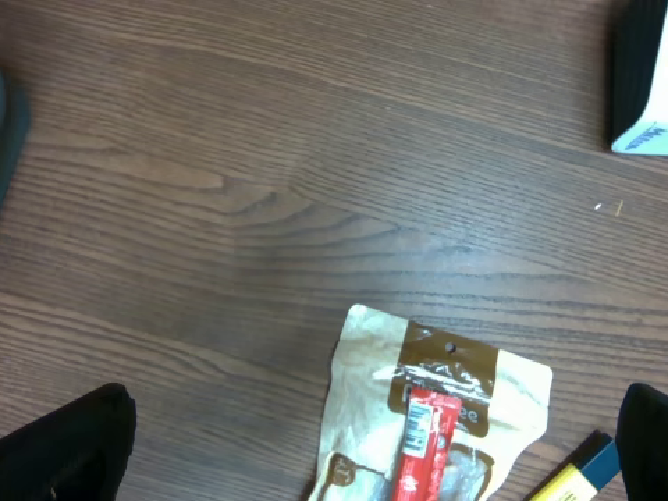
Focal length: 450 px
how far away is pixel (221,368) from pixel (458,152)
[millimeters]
233 mm.
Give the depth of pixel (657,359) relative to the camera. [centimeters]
31.3 cm.
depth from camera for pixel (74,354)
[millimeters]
337 mm.
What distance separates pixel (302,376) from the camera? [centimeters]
32.7 cm.
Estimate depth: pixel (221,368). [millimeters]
331 mm.
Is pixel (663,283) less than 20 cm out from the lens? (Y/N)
N.
